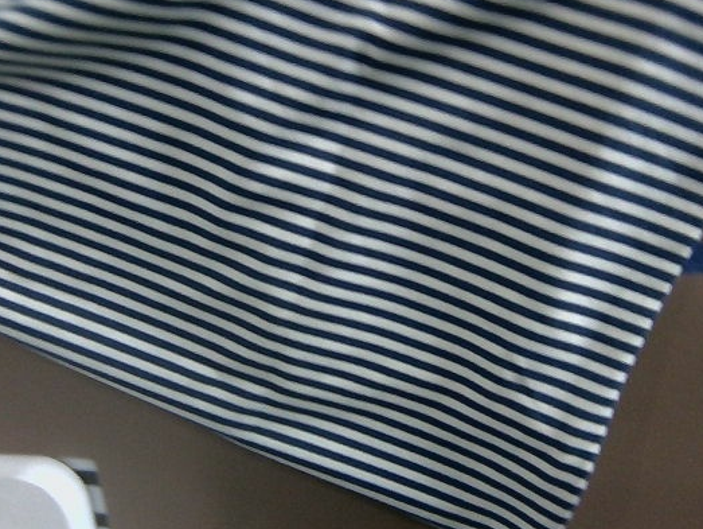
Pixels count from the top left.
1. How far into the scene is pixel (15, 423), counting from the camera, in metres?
0.240 metres.
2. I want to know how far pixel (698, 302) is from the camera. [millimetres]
199 millimetres.
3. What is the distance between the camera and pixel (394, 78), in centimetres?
19.0 centimetres.
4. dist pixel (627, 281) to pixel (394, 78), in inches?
3.9 inches.
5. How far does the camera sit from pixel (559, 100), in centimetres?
18.5 centimetres.
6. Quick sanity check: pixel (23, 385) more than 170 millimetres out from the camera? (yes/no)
Yes.
